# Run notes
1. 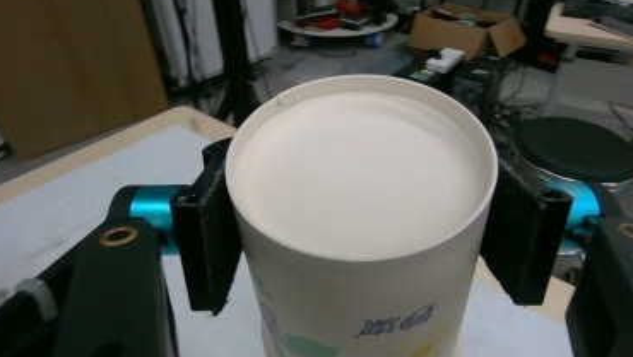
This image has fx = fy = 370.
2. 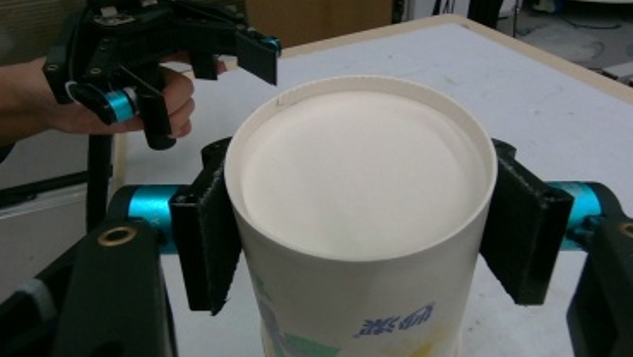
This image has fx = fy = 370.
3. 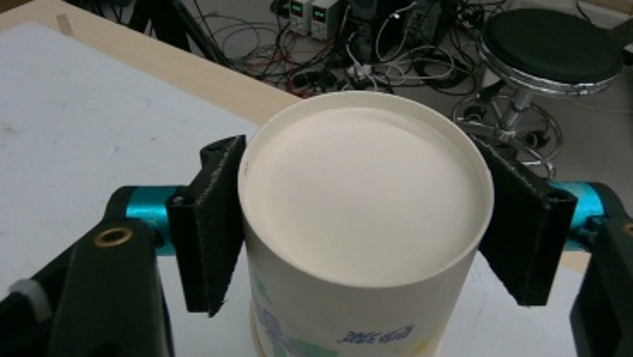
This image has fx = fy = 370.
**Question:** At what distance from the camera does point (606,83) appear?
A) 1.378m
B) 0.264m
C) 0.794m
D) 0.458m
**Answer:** C

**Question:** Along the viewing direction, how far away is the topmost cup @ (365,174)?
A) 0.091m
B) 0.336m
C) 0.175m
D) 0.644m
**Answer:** A

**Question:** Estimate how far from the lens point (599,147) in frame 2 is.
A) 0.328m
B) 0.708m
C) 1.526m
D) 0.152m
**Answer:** A

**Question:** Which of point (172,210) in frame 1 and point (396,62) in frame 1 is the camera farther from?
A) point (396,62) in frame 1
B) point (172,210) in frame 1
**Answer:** A

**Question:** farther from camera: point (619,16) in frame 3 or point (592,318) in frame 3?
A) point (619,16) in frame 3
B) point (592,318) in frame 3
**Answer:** A

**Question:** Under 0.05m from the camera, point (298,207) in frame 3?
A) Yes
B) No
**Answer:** B

